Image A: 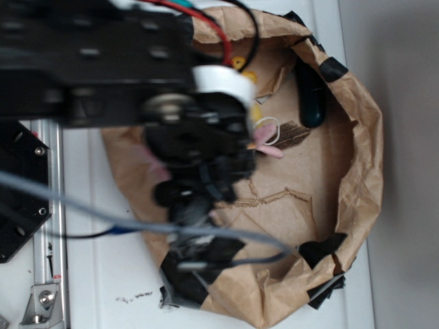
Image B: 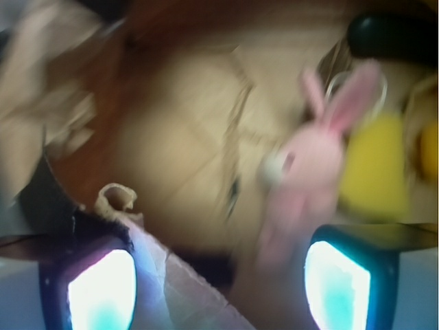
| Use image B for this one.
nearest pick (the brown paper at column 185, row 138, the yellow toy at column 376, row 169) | The yellow toy |
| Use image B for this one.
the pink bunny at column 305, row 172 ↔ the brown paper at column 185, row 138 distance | 9.0cm |
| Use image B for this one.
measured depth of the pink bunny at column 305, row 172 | 11.9cm |
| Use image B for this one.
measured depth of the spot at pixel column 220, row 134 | 16.7cm |
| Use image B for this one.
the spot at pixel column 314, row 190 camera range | 12.1cm |
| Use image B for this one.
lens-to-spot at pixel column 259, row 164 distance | 16.0cm |
